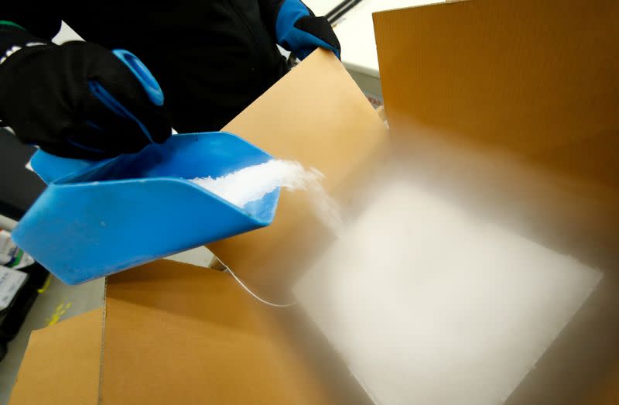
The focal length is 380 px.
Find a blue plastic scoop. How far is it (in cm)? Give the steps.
Pixel: (138, 198)
Edge pixels: (12, 235), (270, 156)
Size in the image = √((270 - 12)² + (235 - 156)²) = 270 px
Physical size ≈ 28.0 cm
Depth = focal length × physical size / size in the image = 380 × 28.0 / 270 = 39.4 cm
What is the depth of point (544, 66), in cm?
46.9
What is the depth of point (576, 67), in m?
0.45
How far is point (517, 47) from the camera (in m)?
0.47
